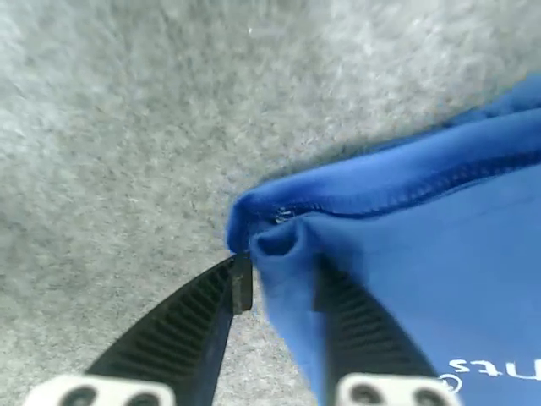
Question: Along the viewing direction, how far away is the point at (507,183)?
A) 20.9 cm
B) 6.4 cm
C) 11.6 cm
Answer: C) 11.6 cm

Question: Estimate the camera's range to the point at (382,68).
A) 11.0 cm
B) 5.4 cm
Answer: A) 11.0 cm

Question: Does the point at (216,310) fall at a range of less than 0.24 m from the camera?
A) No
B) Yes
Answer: B) Yes

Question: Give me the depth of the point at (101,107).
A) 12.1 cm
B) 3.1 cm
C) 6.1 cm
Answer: A) 12.1 cm

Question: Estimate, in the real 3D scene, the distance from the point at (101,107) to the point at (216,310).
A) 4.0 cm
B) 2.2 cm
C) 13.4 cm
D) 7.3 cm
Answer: D) 7.3 cm

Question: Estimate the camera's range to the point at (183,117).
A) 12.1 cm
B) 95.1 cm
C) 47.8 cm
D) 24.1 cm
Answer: A) 12.1 cm

